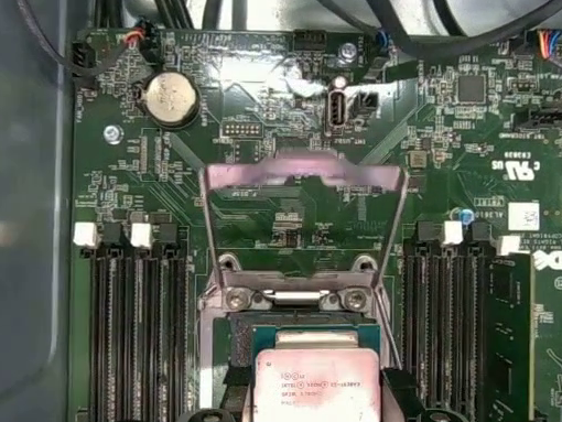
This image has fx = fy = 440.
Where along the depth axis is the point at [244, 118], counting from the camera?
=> 181 millimetres
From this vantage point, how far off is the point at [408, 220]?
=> 180 millimetres
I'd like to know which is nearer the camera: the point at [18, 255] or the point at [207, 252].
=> the point at [18, 255]
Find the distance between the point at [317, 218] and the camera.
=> 179 millimetres
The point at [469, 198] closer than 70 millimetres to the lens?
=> no
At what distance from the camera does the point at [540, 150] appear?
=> 181 millimetres
